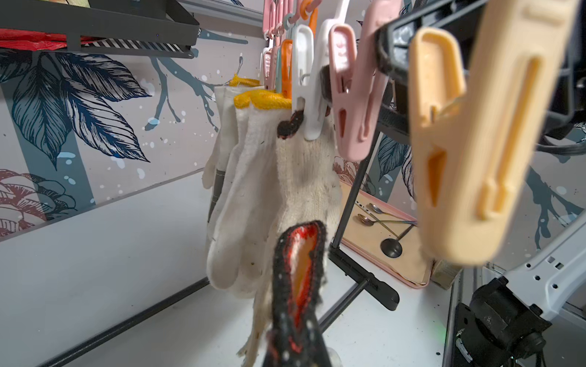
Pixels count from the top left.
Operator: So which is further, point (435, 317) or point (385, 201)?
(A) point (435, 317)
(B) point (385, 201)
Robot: B
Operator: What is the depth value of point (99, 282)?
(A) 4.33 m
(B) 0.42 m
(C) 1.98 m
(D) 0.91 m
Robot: B
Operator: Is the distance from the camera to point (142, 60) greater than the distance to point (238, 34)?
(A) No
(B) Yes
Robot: A
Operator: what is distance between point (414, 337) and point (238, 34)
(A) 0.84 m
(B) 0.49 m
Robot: A
